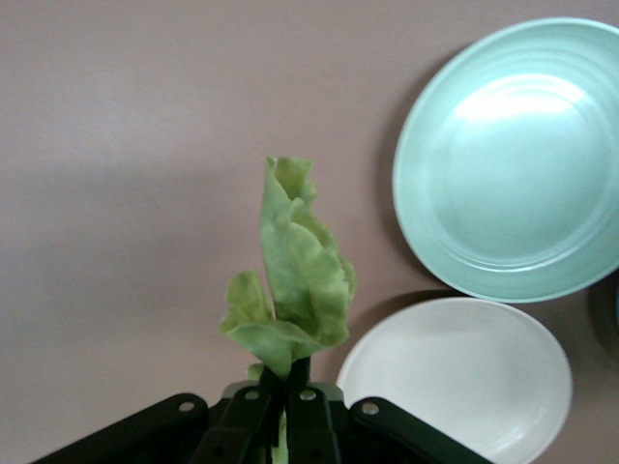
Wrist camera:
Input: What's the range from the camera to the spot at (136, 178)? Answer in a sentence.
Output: It's about 29.8 centimetres away.
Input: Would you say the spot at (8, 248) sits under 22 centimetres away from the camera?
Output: No
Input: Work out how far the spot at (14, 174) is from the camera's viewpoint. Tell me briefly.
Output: Around 30.0 centimetres.
